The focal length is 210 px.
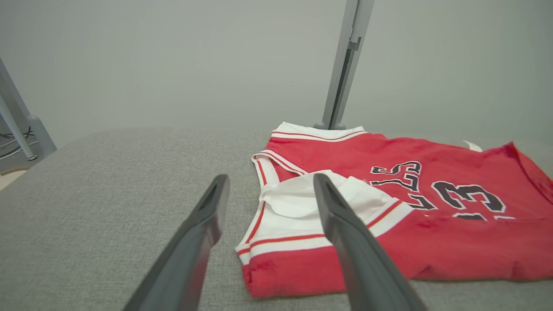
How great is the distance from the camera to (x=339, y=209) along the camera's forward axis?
0.08 metres

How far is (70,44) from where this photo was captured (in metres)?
0.57

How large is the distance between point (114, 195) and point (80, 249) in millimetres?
67

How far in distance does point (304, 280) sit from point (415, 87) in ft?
2.52

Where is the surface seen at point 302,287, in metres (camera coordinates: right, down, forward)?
(0.018, 0.088, 0.147)

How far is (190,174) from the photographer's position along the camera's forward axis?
0.855ft

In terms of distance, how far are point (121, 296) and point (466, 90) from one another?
994 mm

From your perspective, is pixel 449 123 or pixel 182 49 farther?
pixel 449 123

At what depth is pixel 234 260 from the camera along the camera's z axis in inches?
6.81

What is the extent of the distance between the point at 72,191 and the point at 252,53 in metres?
0.54

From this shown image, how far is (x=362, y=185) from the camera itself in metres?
0.21

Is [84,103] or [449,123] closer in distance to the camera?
[84,103]

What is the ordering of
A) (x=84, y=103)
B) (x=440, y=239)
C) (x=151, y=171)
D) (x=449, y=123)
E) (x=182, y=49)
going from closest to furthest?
(x=440, y=239) < (x=151, y=171) < (x=182, y=49) < (x=84, y=103) < (x=449, y=123)

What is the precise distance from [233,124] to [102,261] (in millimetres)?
604

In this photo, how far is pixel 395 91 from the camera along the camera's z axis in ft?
2.26

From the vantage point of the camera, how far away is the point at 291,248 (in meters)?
0.16

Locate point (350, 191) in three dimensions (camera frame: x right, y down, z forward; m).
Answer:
(0.071, 0.026, 0.202)

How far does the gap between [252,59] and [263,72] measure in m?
0.05

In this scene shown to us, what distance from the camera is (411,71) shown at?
0.65 metres

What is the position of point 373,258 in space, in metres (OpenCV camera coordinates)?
(0.029, 0.028, 0.062)

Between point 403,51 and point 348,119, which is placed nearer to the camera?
point 403,51

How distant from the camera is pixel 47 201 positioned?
222 mm

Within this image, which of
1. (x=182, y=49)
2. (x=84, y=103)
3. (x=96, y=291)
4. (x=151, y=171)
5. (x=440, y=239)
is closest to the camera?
(x=96, y=291)
